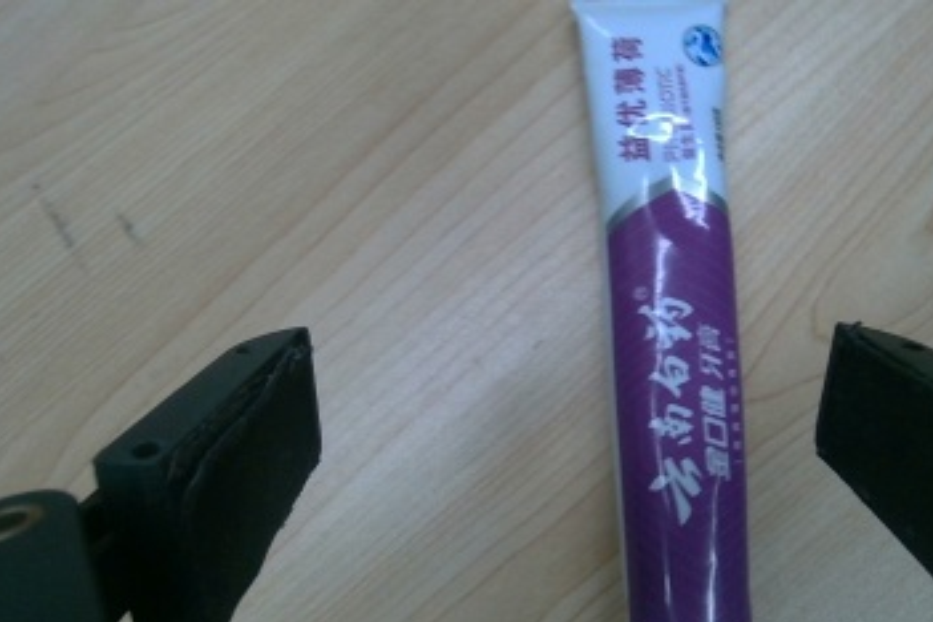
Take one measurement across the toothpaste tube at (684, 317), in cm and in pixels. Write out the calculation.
Physical size ≈ 3.1 cm
Opposite edges: (612, 321), (734, 315)
Size in the image = √((734 - 612)² + (321 - 315)²) = 122 px
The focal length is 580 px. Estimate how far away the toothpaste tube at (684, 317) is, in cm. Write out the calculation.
Depth = focal length × physical size / size in the image = 580 × 3.1 / 122 = 14.7 cm
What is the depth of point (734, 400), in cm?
14.3
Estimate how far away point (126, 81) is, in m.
0.203
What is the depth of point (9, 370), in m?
0.197
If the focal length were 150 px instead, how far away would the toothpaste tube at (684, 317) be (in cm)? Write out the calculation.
Depth = focal length × physical size / size in the image = 150 × 3.1 / 122 = 3.8 cm
